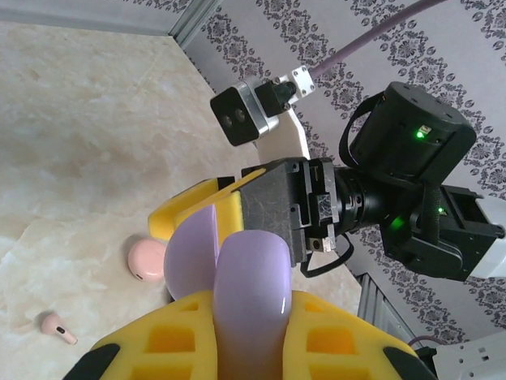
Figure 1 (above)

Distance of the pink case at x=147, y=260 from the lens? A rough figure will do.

About 346mm

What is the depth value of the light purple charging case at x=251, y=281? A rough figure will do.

About 74mm

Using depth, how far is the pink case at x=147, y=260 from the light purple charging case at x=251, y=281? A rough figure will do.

About 301mm

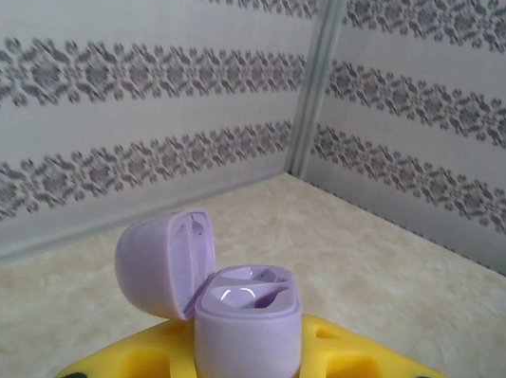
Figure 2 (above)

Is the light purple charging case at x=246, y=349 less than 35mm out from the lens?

No

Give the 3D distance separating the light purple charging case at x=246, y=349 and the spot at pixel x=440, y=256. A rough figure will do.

About 615mm

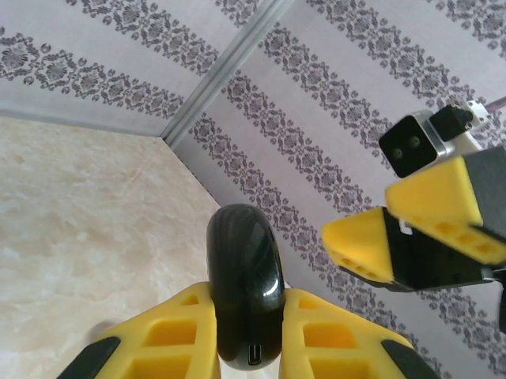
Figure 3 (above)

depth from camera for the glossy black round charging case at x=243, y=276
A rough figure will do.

About 76mm

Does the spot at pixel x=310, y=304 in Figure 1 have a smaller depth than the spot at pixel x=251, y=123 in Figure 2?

Yes

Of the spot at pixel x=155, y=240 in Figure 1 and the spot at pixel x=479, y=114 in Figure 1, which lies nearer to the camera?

The spot at pixel x=155, y=240 in Figure 1

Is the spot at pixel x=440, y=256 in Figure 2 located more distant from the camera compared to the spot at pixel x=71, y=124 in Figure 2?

Yes

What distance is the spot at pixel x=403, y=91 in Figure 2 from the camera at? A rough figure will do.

About 678mm

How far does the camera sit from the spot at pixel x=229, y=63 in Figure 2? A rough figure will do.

About 610mm

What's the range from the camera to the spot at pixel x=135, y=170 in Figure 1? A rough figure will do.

About 425mm

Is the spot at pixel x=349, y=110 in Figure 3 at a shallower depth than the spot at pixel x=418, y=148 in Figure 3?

No

